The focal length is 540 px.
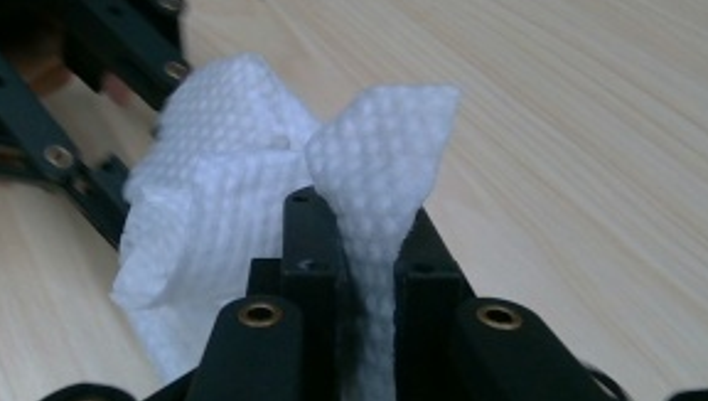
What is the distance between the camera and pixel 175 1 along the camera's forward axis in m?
0.160

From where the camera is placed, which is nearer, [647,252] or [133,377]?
[133,377]

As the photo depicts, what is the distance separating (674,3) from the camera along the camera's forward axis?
308 millimetres

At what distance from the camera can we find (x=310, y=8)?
0.288 m

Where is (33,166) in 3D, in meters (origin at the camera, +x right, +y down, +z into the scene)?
(-0.082, -0.009, 0.128)

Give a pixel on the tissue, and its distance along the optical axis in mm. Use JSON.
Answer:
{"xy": [234, 183], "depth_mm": 102}

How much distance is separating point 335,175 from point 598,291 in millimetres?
141

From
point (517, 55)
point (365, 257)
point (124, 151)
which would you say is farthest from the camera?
point (517, 55)

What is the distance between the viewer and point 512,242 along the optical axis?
0.677 feet

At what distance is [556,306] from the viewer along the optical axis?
19.2 cm

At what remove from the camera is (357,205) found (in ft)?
0.292

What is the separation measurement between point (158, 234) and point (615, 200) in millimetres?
183

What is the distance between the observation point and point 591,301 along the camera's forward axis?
194mm

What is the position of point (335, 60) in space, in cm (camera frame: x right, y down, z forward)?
(-1.0, -6.9, 26.3)

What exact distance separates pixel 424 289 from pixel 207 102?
8.0 cm

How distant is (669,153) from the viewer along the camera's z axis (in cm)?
24.0

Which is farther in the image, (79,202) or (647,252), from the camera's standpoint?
(647,252)
